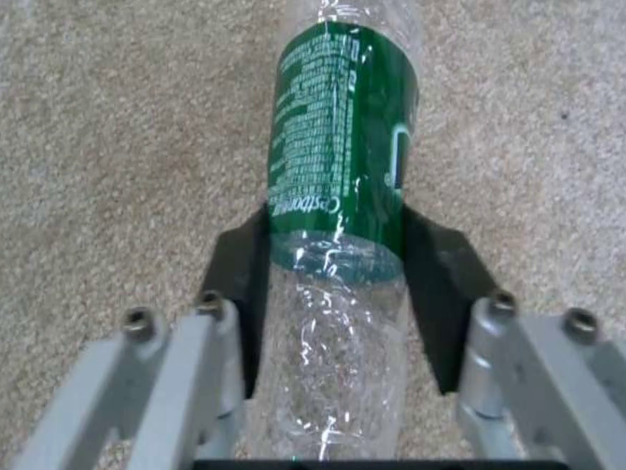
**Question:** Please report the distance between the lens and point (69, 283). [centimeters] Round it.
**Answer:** around 14 centimeters

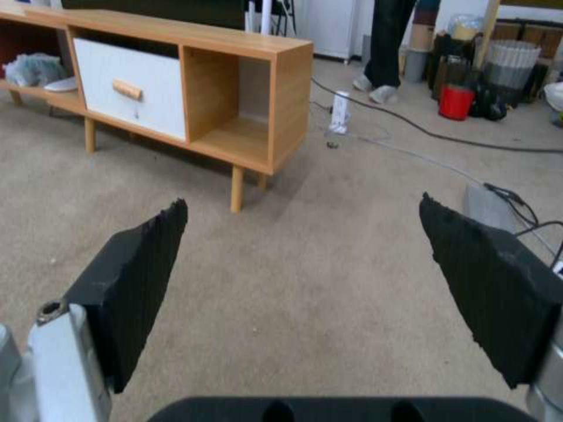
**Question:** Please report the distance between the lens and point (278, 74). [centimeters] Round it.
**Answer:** around 71 centimeters

